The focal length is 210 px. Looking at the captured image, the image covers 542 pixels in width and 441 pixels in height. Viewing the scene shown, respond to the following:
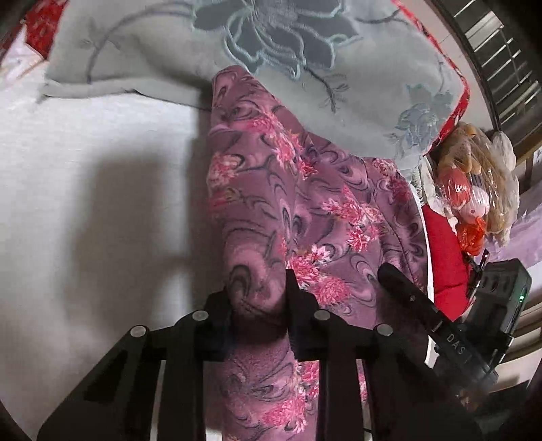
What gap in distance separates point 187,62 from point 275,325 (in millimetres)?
231

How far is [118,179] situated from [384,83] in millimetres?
310

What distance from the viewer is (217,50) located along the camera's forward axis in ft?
0.49

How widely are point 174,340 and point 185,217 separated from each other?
111mm

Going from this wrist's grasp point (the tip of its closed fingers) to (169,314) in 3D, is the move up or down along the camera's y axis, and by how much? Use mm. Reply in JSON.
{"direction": "down", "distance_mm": 29}

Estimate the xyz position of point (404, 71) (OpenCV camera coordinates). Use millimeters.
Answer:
(186, -197, 169)

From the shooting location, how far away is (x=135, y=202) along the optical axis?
0.475ft

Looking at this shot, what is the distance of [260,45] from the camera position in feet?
0.50

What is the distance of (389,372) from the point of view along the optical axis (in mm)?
45

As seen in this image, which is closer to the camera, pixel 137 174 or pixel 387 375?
pixel 387 375

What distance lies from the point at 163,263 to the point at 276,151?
11.0cm

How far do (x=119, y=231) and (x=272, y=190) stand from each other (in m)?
0.12

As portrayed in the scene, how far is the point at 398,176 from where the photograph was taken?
0.19 m

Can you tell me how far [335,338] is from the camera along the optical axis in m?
0.07

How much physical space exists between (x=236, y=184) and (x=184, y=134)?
0.13 m

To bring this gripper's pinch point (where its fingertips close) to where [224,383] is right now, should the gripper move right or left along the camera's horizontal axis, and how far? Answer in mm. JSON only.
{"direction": "left", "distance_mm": 19}

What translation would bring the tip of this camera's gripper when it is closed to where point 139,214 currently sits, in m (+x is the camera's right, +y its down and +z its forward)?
(-0.096, -0.041, 0.013)

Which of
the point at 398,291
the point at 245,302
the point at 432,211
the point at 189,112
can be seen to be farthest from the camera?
the point at 432,211

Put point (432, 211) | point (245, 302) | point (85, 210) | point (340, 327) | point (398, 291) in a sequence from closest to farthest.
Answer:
point (340, 327), point (245, 302), point (85, 210), point (398, 291), point (432, 211)

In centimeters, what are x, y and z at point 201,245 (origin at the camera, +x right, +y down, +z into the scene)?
(-4.7, 1.7, 15.6)

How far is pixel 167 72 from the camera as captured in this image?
0.537ft

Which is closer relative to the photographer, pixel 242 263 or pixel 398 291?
pixel 242 263

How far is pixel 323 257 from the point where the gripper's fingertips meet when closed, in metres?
0.05

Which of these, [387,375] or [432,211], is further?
[432,211]

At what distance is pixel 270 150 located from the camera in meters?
0.12

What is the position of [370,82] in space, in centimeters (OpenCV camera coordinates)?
(12.9, -16.9, 18.5)

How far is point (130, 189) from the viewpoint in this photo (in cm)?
14.7
